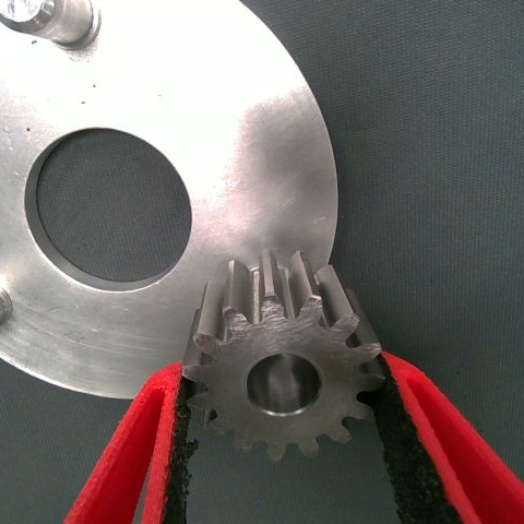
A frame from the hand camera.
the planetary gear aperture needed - 0.037 meters
